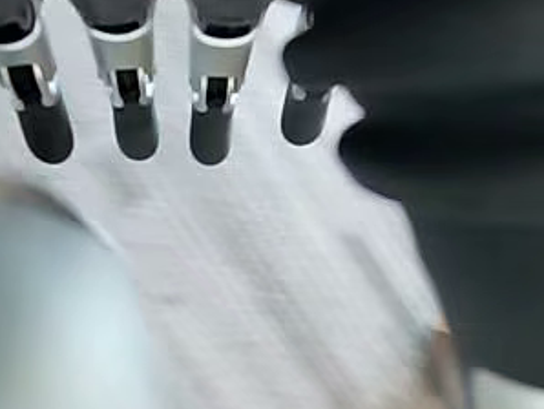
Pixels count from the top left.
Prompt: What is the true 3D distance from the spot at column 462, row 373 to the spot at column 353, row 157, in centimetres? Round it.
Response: They're about 4 centimetres apart.

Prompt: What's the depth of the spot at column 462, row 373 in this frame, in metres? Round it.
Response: Roughly 0.10 metres from the viewpoint.

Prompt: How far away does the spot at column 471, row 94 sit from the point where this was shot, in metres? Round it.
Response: I'd estimate 0.07 metres.

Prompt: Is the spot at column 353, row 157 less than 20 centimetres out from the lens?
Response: yes

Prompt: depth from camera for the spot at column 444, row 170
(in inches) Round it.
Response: About 3 inches.

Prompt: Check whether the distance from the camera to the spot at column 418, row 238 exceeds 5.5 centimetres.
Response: yes

